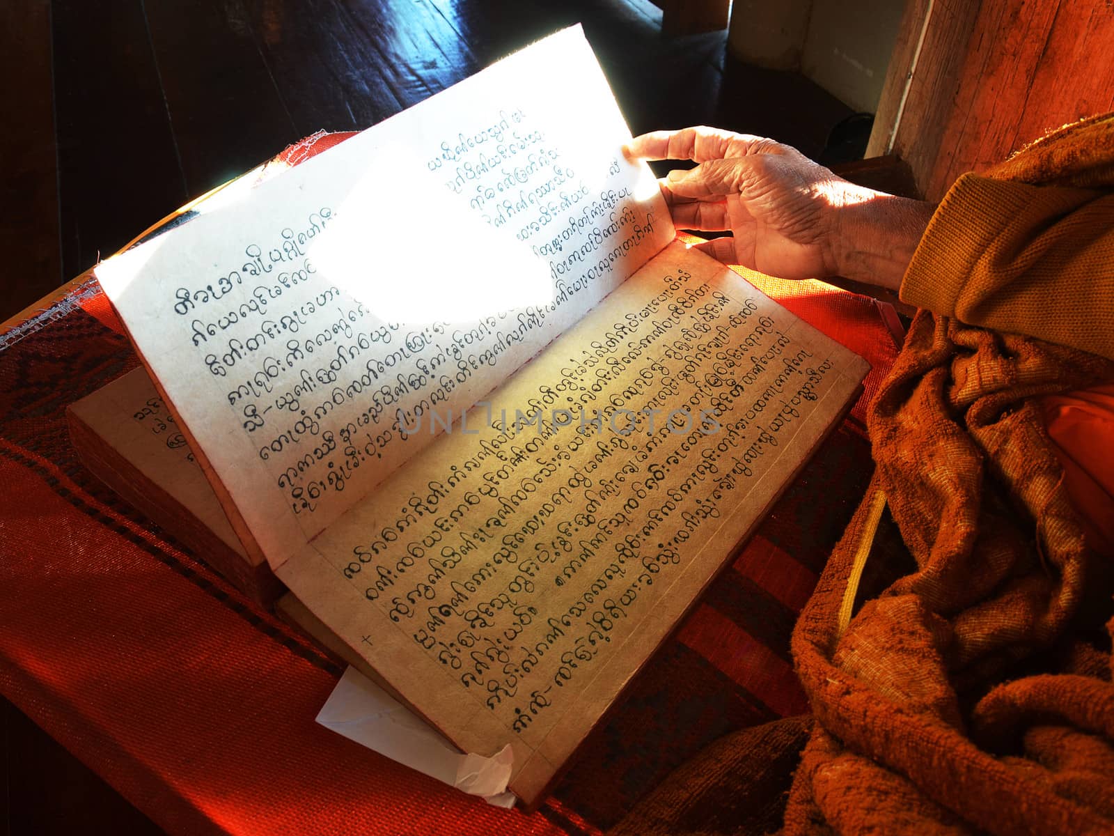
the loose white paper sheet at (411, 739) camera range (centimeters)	55
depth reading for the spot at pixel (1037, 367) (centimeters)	63
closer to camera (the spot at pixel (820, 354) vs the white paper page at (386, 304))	white paper page at (386, 304)
